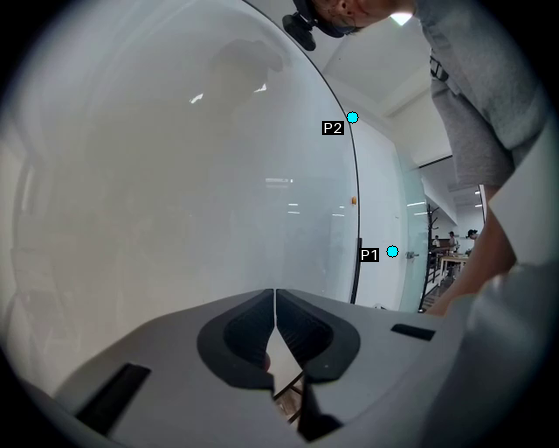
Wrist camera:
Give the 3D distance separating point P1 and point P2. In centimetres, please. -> about 155.3 centimetres
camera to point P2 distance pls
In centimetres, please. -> about 116.7 centimetres
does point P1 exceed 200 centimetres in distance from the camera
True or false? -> false
